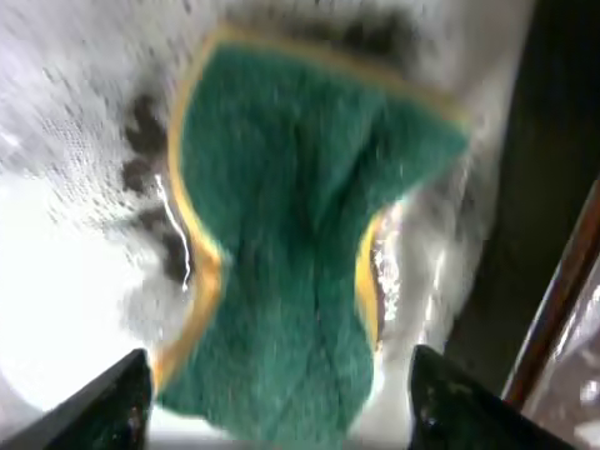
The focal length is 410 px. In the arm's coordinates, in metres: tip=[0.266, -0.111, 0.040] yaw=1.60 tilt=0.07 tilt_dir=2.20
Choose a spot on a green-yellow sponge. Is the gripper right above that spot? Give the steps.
Green-yellow sponge: at (295, 238)
Where the gripper would land: (277, 319)
Gap right in the picture ~ 0.006 m
Gap up in the picture ~ 0.024 m
Picture right, in the arm's axes = (cos(yaw), sin(yaw)) = (cos(1.60), sin(1.60)) = (-0.029, 1.000)
Picture up, in the arm's axes = (-sin(yaw), cos(yaw)) = (-1.000, -0.029)
Move = gap right * picture right + gap up * picture up = 0.006 * (-0.029, 1.000) + 0.024 * (-1.000, -0.029) = (-0.024, 0.005) m
Goal = tip + move = (0.266, -0.111) + (-0.024, 0.005) = (0.242, -0.106) m
Length of the move = sqrt((-0.024)**2 + 0.005**2) = 0.025 m
Lined up (within 0.02 m)? 0.025 >= 0.02, so no
